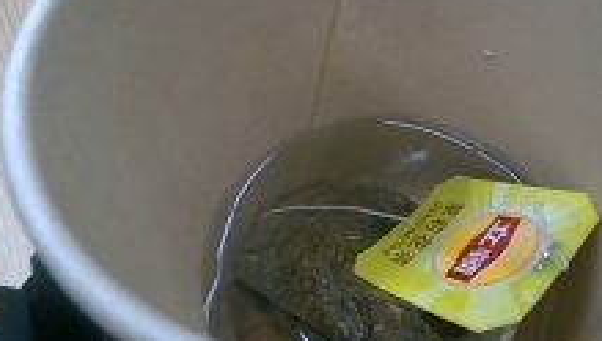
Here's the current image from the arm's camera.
The surface at (105, 114) closer than 4 centimetres to the lens?
=> Nope
What distance separates the surface at (4, 317) from the camera? Tell me briefly.
=> 6.5 centimetres.
What's the front-to-back distance from the surface at (89, 125) to the surface at (380, 59), relative to the camera? Tell me briefly.
=> Roughly 4.1 centimetres farther from the camera.
How far does the surface at (81, 4) lie from the point of view of this shot? Tell me briefly.
=> Looks like 7.6 centimetres.
How much is the distance from the surface at (105, 114) to the surface at (380, 59)? Tell me briefly.
=> About 5.8 centimetres.
What's the distance to the surface at (119, 130) from the camera position? Tell me briefly.
=> About 8.4 centimetres.
At what distance from the camera does the surface at (504, 144) appear? Tell me briefly.
=> Estimated at 11.7 centimetres.
